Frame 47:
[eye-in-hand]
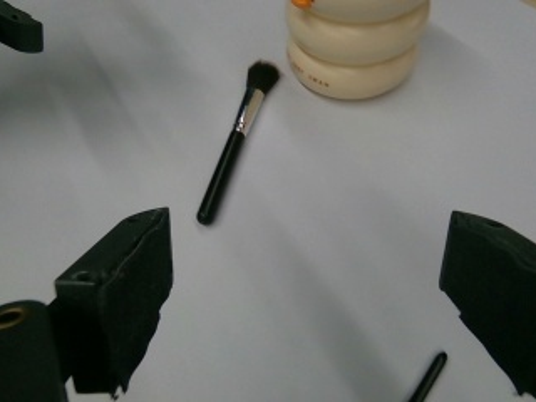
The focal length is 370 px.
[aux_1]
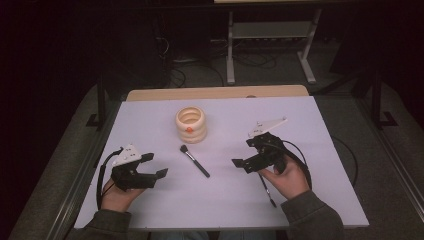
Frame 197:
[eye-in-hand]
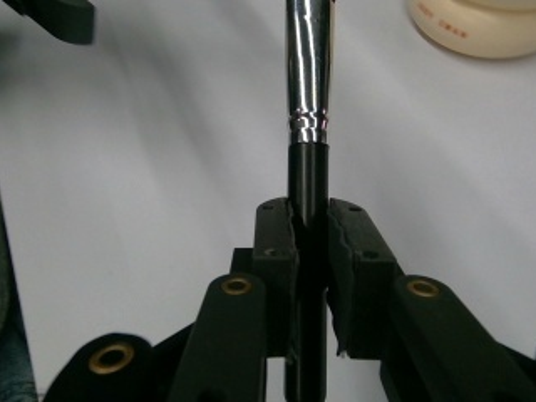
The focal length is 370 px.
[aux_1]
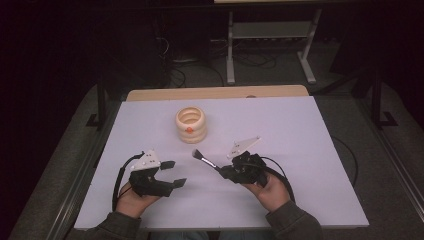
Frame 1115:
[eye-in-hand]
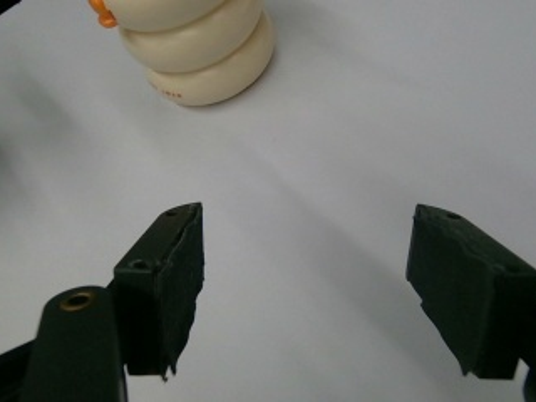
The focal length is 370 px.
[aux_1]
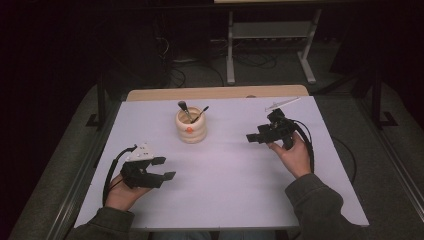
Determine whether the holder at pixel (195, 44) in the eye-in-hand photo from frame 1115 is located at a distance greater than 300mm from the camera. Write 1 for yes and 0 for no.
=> 0
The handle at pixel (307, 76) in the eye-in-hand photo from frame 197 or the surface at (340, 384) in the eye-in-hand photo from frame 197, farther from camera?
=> The surface at (340, 384) in the eye-in-hand photo from frame 197
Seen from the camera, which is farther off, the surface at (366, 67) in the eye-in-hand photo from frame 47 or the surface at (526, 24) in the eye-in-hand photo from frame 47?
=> The surface at (526, 24) in the eye-in-hand photo from frame 47
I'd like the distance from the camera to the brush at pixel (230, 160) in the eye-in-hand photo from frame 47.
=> 259mm
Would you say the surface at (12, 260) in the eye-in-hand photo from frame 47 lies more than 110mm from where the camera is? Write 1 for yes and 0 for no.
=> 1
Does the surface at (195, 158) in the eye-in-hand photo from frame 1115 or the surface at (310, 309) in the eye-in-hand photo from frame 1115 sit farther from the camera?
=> The surface at (195, 158) in the eye-in-hand photo from frame 1115
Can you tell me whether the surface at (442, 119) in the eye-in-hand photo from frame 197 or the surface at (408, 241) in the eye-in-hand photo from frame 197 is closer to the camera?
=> The surface at (408, 241) in the eye-in-hand photo from frame 197
